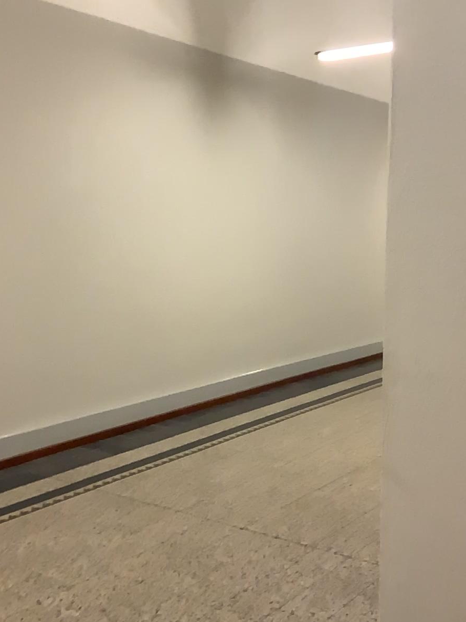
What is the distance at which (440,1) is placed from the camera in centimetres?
145

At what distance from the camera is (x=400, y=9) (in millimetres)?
1520

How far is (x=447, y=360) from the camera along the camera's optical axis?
1.51 m

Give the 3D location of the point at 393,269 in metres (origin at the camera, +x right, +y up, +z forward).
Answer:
(0.29, 0.08, 1.56)

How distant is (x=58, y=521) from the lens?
14.1 ft

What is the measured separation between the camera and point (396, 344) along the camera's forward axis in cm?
155

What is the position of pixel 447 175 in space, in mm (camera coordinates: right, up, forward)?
(377, 239, 1478)

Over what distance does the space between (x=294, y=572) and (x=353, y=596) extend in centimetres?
31

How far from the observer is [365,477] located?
16.7 ft

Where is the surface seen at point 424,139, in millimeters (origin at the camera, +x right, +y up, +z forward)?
(341, 306, 1498)

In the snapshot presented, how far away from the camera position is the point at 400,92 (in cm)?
153

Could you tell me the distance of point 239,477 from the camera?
5062 mm

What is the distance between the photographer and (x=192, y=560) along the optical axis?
152 inches
